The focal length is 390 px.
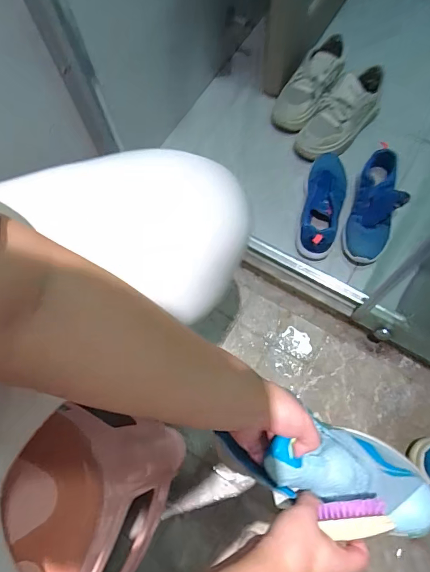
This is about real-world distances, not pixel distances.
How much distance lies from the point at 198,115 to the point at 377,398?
79.1 centimetres

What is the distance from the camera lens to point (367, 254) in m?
0.907

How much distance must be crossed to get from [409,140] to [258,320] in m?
0.637

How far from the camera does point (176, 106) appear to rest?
3.416ft

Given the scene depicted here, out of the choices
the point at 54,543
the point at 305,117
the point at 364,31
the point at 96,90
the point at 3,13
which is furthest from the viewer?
the point at 364,31

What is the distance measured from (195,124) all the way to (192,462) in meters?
0.798

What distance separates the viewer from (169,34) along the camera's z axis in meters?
0.864

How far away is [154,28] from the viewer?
2.710ft

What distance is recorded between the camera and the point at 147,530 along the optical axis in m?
0.614

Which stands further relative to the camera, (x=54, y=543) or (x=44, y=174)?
(x=54, y=543)

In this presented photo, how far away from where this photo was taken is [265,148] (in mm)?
1023

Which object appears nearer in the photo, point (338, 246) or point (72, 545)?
point (72, 545)

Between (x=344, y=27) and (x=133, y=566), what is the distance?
54.41 inches

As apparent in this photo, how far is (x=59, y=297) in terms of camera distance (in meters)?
0.243

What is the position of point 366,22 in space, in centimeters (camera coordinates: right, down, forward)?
(44.3, -77.2, 114.5)

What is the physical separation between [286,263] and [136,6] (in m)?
0.585

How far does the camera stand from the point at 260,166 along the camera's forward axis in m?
1.027

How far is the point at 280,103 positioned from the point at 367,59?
29.3 centimetres

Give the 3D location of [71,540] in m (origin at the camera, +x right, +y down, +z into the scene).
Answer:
(-0.154, 0.274, 0.422)

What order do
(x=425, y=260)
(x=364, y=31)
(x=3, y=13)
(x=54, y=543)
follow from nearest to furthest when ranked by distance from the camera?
(x=54, y=543) → (x=3, y=13) → (x=425, y=260) → (x=364, y=31)

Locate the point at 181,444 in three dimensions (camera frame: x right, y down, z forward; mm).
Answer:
(-66, 314, 776)

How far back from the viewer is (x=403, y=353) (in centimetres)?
85.1

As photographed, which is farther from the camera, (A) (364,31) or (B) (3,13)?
(A) (364,31)
